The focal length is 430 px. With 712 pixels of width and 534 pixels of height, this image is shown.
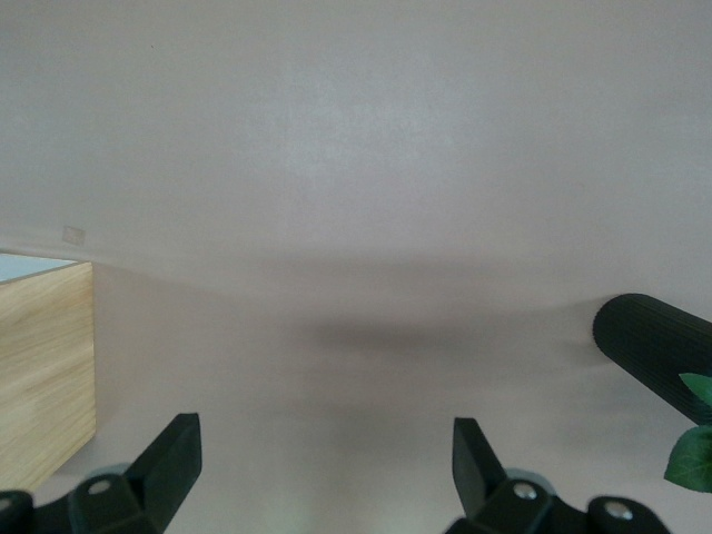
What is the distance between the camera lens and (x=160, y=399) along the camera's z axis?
0.599m

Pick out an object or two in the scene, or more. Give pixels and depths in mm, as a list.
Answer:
- dark ribbed cylinder [658,344]: 429 mm

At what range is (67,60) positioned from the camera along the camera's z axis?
1.701 ft

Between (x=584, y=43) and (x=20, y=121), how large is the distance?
691 mm

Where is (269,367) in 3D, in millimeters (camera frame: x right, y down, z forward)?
(-121, 134, 584)

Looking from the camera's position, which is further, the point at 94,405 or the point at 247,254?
the point at 94,405

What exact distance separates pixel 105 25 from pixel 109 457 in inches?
22.84

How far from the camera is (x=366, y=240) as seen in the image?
1.793 feet

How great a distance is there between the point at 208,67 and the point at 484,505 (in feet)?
1.805

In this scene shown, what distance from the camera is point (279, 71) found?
0.512m

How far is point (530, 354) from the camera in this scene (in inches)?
22.36

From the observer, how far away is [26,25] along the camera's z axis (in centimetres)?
51.3

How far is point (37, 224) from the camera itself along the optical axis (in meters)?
0.557

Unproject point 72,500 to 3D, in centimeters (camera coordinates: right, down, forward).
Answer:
(-6.8, 5.5, 10.2)

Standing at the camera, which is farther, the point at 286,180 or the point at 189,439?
the point at 286,180

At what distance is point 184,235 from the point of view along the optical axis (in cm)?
55.3

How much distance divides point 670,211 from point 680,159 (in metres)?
0.063

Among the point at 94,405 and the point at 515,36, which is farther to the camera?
the point at 94,405
